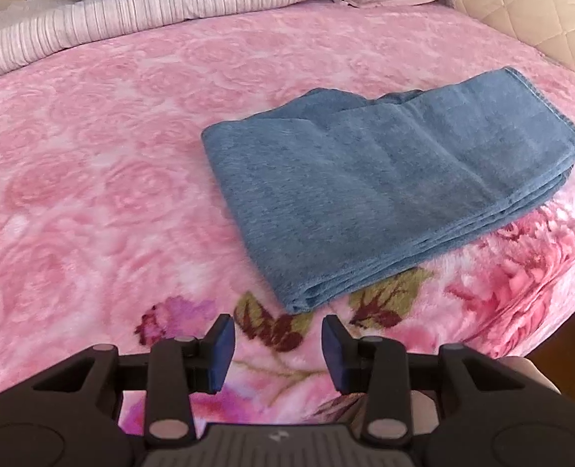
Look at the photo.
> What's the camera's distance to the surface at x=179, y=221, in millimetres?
333 mm
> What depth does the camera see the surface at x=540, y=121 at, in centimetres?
40.1 cm
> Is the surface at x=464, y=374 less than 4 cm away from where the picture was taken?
nope
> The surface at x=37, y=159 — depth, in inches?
16.4 in
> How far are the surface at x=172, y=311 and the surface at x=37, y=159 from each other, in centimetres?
33.0 cm
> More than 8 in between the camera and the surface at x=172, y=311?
yep
